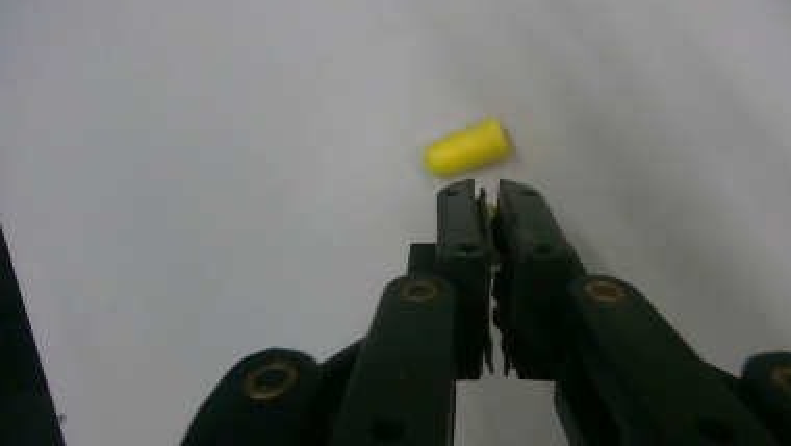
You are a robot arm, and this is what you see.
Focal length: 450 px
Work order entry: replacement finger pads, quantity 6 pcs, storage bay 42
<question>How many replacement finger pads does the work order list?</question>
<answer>The work order lists 6 pcs.</answer>
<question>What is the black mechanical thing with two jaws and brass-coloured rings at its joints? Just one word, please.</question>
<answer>Gripper</answer>
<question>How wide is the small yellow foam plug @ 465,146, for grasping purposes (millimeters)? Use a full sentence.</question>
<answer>The small yellow foam plug @ 465,146 has a width of 11 millimeters.</answer>
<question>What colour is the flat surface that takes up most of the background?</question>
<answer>The surface is a pale greyish white.</answer>
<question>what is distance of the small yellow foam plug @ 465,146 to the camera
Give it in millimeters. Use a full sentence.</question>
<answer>Relative to the camera, the small yellow foam plug @ 465,146 sits at a depth of 131 millimeters.</answer>
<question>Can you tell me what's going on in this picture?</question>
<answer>A black two-fingered gripper reaches over a pale surface where a small yellow plug with one rounded end is lying, with a bit of something yellow also showing between its fingers.</answer>
